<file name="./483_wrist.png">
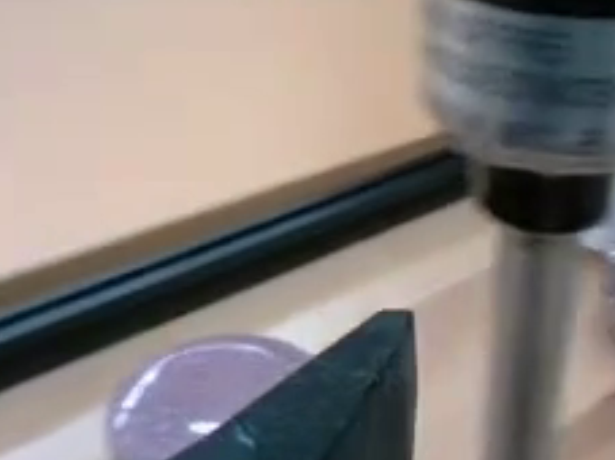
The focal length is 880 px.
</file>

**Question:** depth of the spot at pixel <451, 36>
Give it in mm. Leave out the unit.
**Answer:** 92

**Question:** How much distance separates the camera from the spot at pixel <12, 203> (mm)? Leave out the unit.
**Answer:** 448

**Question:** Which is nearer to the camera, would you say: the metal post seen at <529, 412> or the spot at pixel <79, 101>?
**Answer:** metal post seen at <529, 412>

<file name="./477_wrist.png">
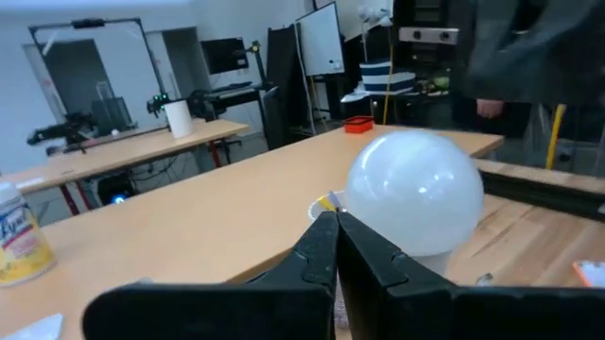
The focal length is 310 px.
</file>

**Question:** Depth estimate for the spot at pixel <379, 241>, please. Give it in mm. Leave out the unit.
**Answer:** 79

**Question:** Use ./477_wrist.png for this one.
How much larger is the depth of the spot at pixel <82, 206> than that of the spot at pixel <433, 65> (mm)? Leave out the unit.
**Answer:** 2105

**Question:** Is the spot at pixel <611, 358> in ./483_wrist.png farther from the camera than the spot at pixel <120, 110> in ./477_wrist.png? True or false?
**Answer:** false

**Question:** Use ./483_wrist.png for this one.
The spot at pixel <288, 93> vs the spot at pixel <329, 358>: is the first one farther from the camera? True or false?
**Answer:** true

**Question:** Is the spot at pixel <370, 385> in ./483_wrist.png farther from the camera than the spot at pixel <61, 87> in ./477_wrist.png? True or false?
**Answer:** false

